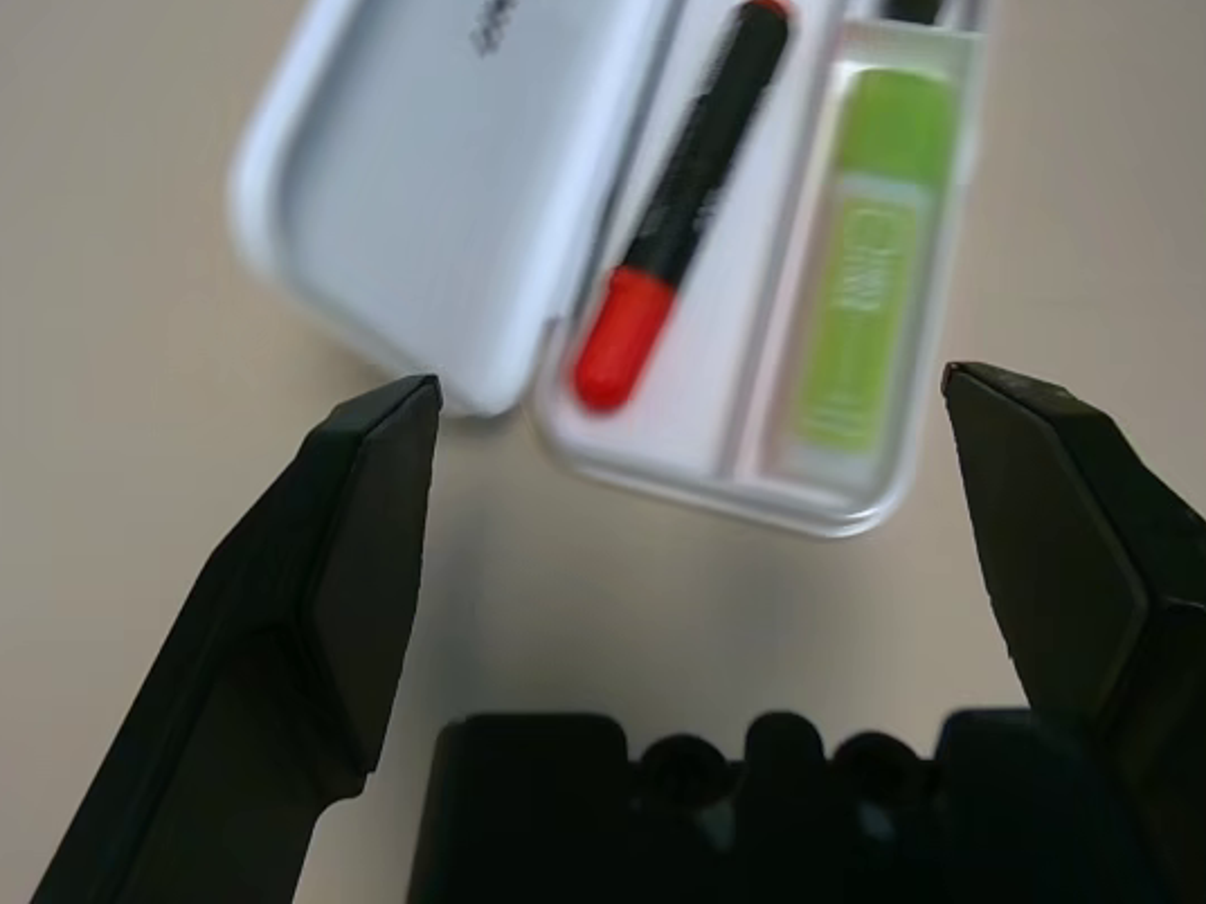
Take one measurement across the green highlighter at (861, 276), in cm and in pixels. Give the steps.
Real size ~ 2.4 cm
Edges: (825, 270), (920, 287)
Apparent size = sqrt((920 - 825)**2 + (287 - 270)**2) = 97 px
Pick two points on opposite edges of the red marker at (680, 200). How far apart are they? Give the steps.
Real size ~ 1.4 cm
Edges: (655, 189), (709, 213)
Apparent size = sqrt((709 - 655)**2 + (213 - 189)**2) = 59 px
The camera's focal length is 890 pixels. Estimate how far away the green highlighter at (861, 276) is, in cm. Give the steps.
Distance = focal length * real size / apparent size = 890 * 2.4 / 97 = 22.0 cm
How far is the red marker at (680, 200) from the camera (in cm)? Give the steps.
Distance = focal length * real size / apparent size = 890 * 1.4 / 59 = 21.1 cm
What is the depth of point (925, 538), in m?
0.198
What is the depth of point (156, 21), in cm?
26.8
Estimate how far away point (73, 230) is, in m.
0.241
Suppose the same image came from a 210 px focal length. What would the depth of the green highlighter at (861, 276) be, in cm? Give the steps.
Distance = focal length * real size / apparent size = 210 * 2.4 / 97 = 5.2 cm
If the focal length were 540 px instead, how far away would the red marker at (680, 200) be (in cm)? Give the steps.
Distance = focal length * real size / apparent size = 540 * 1.4 / 59 = 12.8 cm
